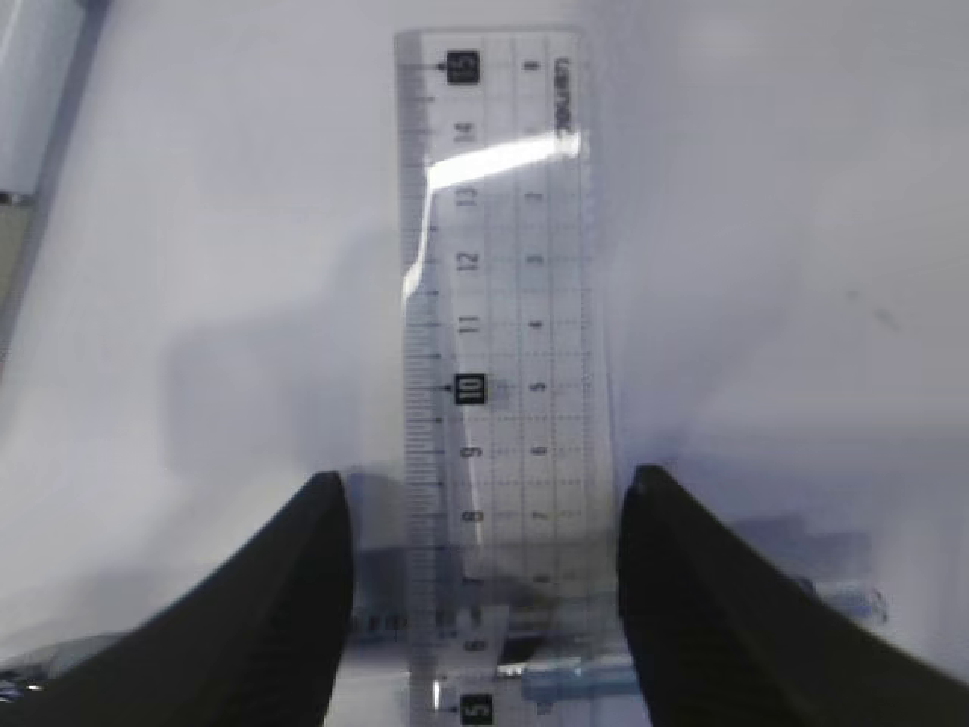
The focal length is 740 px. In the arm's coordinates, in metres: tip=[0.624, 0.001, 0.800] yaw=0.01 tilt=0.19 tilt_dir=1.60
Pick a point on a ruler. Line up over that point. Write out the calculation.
Ruler: pixel (506, 412)
Spot straight below the gripper: (480, 489)
Error right in the image ≈ 0.004 m
Error up in the image ≈ 0.012 m
Image right, in the arm's axes = (cos(yaw), sin(yaw)) = (cos(0.01), sin(0.01)) = (1.000, 0.010)
Image up, in the arm's axes = (-sin(yaw), cos(yaw)) = (-0.010, 1.000)
Move = error right * image right + error up * image up = 0.004 * (1.000, 0.010) + 0.012 * (-0.010, 1.000) = (0.004, 0.012) m
New position = tip + move = (0.624, 0.001) + (0.004, 0.012) = (0.628, 0.013) m
Length of the move = sqrt(0.004^2 + 0.012^2) = 0.013 m
Already lined up (within 0.02 m)? 0.013 < 0.02, so yes
